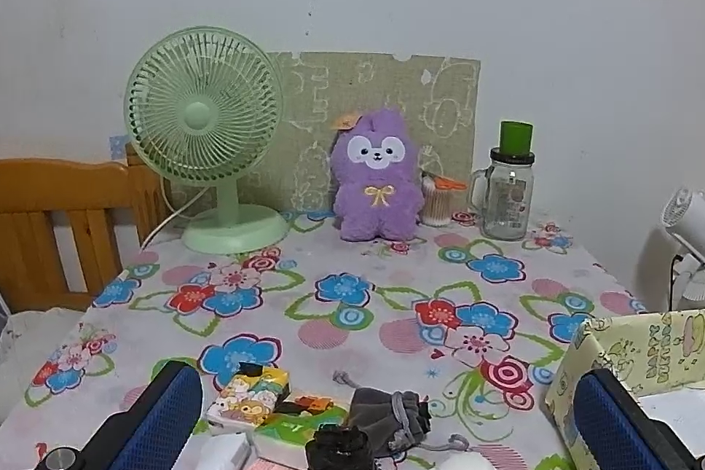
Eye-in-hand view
**Question:** To bring the green fan horizontally closer to the purple plush toy, is moving it leftward in the image the wrong way?
a. yes
b. no
**Answer:** a

**Question:** Which side of the frame, left or right, would you cut away to lose the purple plush toy while keeping the green fan?
a. left
b. right
**Answer:** b

